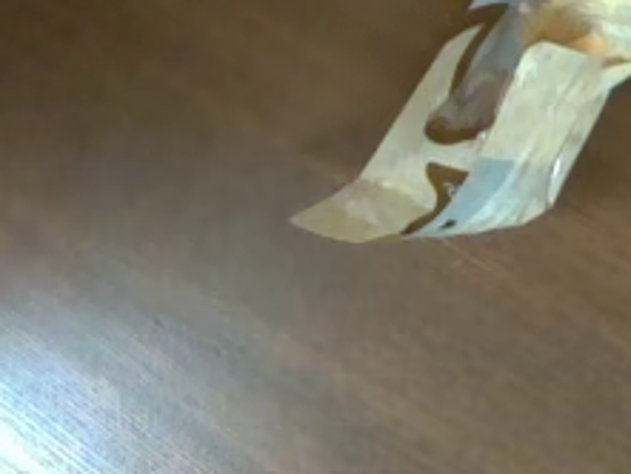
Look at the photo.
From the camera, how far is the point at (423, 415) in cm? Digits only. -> 40.5
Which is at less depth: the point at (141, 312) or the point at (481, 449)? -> point at (481, 449)
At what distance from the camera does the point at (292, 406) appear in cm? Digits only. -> 42.7
